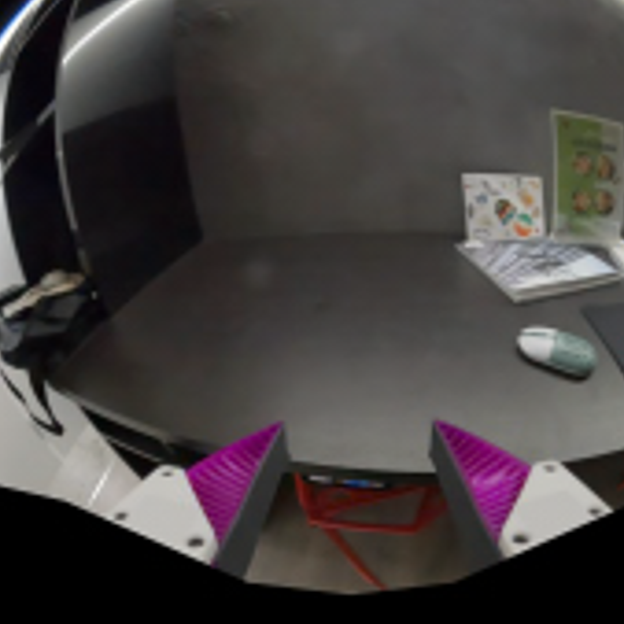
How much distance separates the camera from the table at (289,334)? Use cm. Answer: Around 44.4 cm.
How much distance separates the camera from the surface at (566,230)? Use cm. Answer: Around 54.2 cm.
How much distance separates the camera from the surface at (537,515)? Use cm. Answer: Around 5.9 cm.
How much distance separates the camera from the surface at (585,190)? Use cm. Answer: Around 47.6 cm.
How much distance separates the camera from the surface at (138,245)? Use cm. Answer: Around 65.6 cm.
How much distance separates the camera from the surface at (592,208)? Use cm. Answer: Around 48.9 cm.
